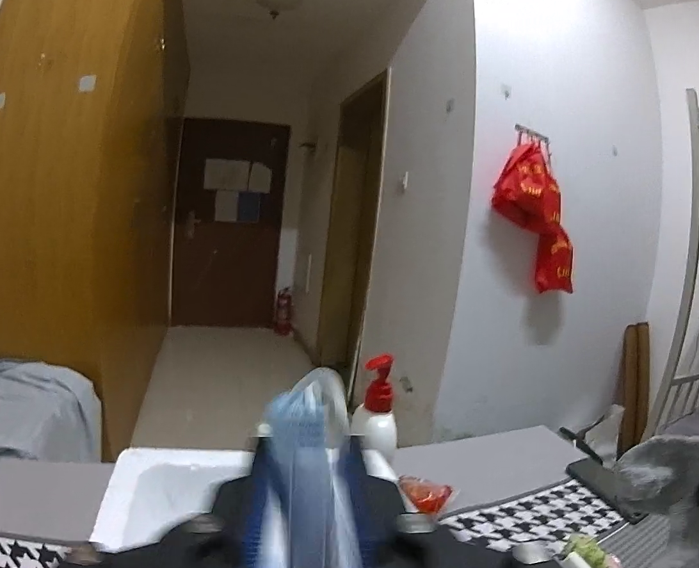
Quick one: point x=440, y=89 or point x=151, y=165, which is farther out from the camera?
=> point x=151, y=165
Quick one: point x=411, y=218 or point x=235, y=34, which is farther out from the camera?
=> point x=235, y=34
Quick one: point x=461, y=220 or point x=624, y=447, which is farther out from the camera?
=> point x=624, y=447
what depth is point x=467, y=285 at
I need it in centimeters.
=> 145 centimeters
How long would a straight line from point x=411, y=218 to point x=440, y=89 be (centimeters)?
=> 62 centimeters
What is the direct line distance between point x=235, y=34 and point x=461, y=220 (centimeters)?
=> 244 centimeters
